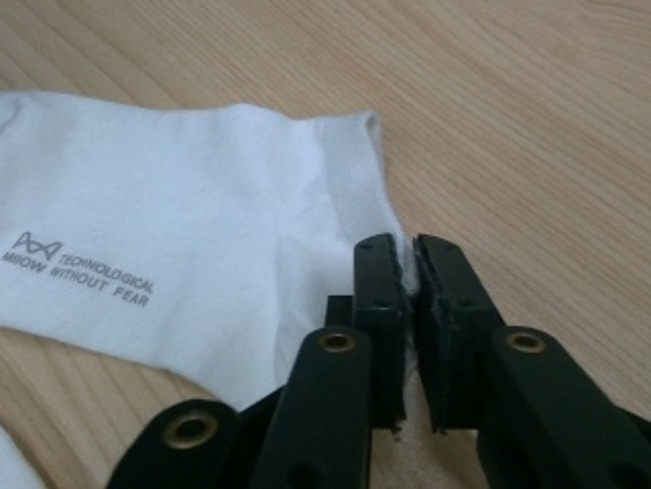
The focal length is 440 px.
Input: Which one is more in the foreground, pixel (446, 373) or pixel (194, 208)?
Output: In the comparison between pixel (446, 373) and pixel (194, 208), the closer to the camera is pixel (446, 373).
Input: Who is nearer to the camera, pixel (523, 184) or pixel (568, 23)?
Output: Of the two, pixel (523, 184) and pixel (568, 23), the one nearest the camera is pixel (523, 184).
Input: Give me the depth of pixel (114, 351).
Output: Pixel (114, 351) is at a depth of 0.117 meters.
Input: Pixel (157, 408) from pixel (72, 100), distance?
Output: Taking depth into account, pixel (157, 408) and pixel (72, 100) are 0.111 meters apart.
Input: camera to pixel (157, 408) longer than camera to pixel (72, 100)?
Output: no
